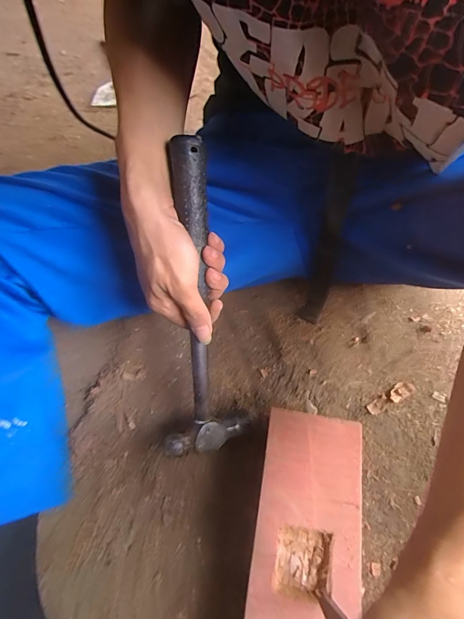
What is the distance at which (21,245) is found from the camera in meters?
0.382

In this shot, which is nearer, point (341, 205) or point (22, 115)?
point (341, 205)

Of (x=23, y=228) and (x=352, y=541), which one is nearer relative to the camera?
(x=352, y=541)

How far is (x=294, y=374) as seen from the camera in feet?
1.441

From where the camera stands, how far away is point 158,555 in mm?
360

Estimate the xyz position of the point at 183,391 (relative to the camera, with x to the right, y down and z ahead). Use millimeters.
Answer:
(-60, 104, 445)

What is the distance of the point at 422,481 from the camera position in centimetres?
36.6

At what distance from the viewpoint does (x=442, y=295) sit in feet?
1.535

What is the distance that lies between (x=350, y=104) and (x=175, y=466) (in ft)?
1.285

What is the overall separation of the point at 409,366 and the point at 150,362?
1.091ft

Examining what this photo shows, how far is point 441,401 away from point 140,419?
364 millimetres

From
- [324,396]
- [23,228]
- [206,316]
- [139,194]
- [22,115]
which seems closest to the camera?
[139,194]

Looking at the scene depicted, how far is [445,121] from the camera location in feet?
0.721

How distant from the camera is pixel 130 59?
315mm

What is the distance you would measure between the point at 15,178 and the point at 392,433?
19.87 inches

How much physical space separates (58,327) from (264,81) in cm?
36.7

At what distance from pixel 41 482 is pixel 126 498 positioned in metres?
0.092

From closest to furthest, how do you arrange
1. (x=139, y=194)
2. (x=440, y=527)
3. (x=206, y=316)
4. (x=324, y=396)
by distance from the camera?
(x=440, y=527) → (x=139, y=194) → (x=206, y=316) → (x=324, y=396)

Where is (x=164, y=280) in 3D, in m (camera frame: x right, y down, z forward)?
(-0.057, -0.024, 0.302)

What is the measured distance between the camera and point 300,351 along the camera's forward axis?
0.452m

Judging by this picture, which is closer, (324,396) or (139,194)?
(139,194)

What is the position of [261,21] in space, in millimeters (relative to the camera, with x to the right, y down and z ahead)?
(19, -178, 222)

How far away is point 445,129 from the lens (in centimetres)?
22.6
